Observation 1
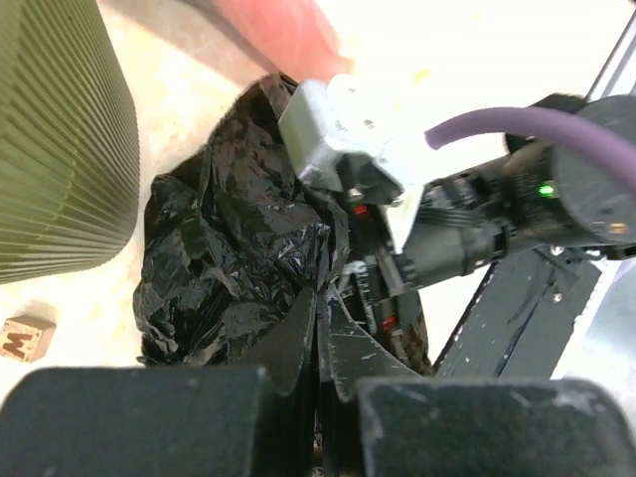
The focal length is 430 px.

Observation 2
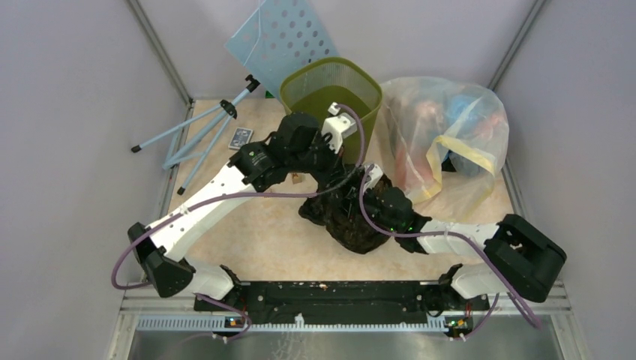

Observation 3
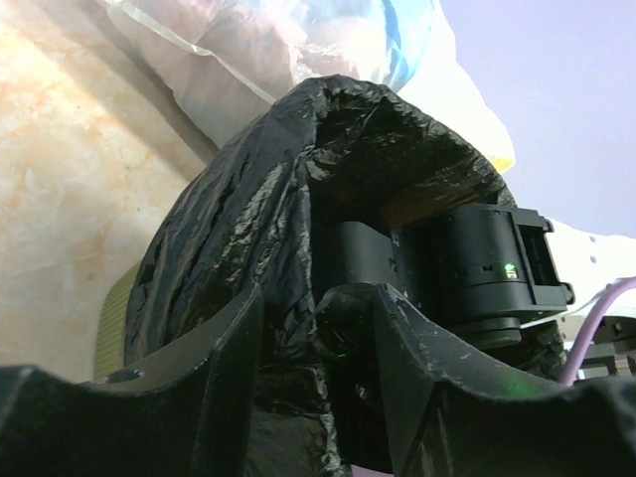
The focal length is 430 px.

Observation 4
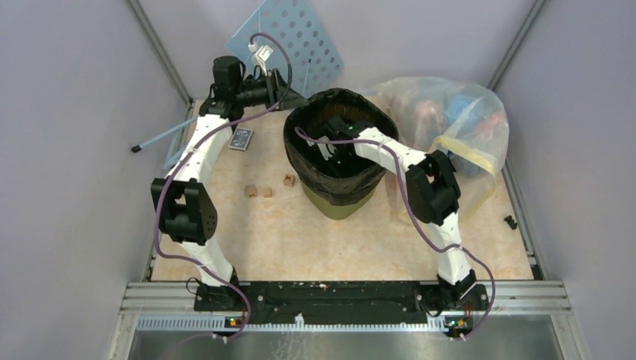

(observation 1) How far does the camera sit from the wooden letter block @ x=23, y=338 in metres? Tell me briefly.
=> The camera sees the wooden letter block @ x=23, y=338 at a depth of 0.345 meters.
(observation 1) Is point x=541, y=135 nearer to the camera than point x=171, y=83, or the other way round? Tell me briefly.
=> Of point x=541, y=135 and point x=171, y=83, the one nearer the lens is point x=541, y=135.
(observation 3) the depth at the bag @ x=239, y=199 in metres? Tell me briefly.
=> The bag @ x=239, y=199 is at a depth of 0.162 meters.
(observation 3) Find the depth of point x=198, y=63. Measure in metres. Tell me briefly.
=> Point x=198, y=63 appears at a camera distance of 0.419 meters.
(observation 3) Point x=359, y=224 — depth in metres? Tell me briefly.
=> Looking through the camera, point x=359, y=224 is about 0.235 meters away.
